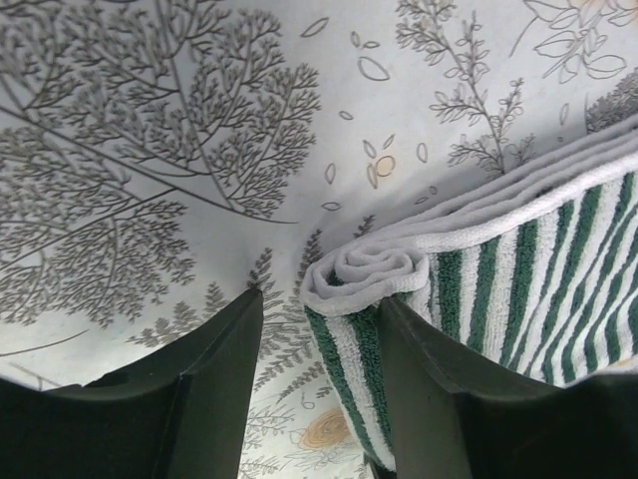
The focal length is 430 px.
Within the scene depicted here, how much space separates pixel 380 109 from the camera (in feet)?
0.410

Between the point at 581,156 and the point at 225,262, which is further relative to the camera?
the point at 581,156

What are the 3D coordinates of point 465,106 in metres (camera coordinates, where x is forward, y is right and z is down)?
(0.137, 0.047, -0.043)

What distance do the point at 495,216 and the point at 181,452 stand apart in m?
0.130

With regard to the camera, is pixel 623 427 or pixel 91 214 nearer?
pixel 623 427

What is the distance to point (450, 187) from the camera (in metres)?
0.157

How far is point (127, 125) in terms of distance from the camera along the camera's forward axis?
0.100 m

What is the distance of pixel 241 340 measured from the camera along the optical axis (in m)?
0.114

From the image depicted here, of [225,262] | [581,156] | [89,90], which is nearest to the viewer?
[89,90]

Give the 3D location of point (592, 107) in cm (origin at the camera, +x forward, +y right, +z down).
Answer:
(16.3, 10.6, -5.1)

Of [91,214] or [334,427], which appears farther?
[334,427]

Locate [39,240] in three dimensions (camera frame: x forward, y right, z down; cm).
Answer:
(10.8, -7.0, 0.0)

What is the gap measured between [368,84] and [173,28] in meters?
0.052

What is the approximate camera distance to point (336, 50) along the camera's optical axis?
0.109m

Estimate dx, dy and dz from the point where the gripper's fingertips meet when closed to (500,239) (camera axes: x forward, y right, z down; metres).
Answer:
(0.009, 0.068, -0.021)

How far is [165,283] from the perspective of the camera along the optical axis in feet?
0.432

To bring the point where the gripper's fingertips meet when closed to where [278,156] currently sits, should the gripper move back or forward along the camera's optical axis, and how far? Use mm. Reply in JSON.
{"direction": "back", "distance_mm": 28}

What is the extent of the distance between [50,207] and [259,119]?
5.6cm

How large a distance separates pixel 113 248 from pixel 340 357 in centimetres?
8.5

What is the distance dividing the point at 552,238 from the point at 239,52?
0.451 feet

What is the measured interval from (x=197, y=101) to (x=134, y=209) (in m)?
0.033

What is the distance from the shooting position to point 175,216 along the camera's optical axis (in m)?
0.119

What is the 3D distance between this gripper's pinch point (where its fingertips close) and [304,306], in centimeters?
0.9

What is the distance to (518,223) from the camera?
0.506ft

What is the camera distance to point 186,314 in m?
0.142

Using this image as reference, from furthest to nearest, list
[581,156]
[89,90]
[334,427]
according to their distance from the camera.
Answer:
[334,427] > [581,156] > [89,90]

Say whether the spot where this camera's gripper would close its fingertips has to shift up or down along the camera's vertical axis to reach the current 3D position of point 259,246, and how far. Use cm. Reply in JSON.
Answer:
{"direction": "up", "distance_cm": 1.9}
